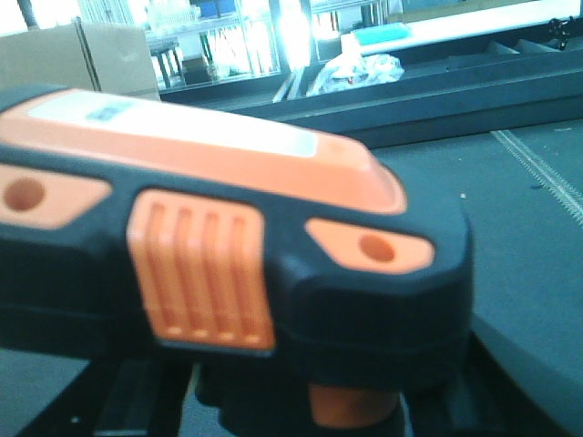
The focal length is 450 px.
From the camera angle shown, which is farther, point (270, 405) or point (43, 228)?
point (270, 405)

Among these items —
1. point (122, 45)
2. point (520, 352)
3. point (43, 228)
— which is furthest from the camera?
point (122, 45)

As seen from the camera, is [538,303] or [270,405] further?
[538,303]

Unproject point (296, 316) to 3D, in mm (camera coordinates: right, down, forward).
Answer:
(1, 16, 64)

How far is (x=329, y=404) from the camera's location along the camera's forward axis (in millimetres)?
87

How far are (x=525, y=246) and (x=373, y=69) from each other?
1.074 meters

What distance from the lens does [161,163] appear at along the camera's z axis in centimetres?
7.3

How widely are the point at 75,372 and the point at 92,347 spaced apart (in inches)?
18.41

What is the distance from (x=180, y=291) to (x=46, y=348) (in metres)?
0.023

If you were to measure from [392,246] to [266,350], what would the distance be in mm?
25

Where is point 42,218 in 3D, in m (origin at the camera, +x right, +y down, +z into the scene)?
(-0.034, 0.002, 0.063)

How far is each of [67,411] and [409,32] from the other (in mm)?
2174

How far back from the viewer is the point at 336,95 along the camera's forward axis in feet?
3.401

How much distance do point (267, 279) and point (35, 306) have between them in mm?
33

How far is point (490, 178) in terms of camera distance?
62.7 cm

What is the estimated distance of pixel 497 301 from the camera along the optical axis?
419mm

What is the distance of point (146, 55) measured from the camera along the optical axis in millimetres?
1043

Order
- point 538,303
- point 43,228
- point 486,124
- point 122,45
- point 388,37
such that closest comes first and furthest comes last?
point 43,228
point 538,303
point 486,124
point 122,45
point 388,37

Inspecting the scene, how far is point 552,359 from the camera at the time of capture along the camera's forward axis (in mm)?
354

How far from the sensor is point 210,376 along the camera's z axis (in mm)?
86

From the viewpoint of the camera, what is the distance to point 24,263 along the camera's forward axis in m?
0.061

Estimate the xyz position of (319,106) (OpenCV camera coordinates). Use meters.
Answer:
(0.066, -0.227, 1.050)
